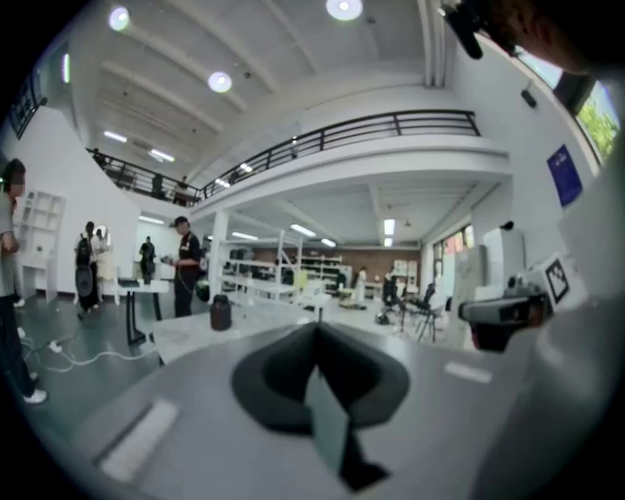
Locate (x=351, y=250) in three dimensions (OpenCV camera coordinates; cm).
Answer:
(184.6, 1.5, 703.2)

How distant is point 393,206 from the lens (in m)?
3.033

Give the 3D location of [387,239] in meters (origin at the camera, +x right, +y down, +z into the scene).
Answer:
(2.823, -0.399, 5.263)

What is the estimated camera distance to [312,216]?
419.5 cm

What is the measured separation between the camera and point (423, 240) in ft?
17.463

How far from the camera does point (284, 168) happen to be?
2.183m

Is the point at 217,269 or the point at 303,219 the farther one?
the point at 303,219

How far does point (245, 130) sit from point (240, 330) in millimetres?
5448

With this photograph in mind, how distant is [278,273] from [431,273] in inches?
239.86

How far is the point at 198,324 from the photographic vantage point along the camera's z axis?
752mm

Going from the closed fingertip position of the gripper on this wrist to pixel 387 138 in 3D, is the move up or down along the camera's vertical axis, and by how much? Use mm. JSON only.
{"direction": "up", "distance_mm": 1484}

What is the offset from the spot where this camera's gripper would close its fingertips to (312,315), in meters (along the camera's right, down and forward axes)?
(-0.018, 0.537, 1.143)

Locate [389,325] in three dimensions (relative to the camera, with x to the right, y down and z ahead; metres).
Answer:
(1.986, 1.979, 3.357)

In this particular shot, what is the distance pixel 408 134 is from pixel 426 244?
16.807 feet

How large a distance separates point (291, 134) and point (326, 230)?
386.8 cm

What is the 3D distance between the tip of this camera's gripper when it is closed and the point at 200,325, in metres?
1.062

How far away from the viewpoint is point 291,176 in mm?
2215

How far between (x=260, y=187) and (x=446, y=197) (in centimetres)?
366.6

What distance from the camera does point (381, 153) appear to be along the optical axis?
5.183 feet

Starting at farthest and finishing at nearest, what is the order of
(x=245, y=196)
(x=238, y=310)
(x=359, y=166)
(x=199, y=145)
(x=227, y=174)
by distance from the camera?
(x=199, y=145)
(x=227, y=174)
(x=245, y=196)
(x=359, y=166)
(x=238, y=310)

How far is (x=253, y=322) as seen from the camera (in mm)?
966

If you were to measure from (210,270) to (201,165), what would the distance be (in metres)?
5.161

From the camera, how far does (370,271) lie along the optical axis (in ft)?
21.541

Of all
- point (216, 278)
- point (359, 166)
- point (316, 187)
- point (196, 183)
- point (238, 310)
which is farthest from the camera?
point (196, 183)

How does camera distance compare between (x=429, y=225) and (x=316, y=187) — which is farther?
(x=429, y=225)

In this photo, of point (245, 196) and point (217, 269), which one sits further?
point (217, 269)

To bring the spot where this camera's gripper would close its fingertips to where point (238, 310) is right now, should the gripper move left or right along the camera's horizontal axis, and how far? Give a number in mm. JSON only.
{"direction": "left", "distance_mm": 660}
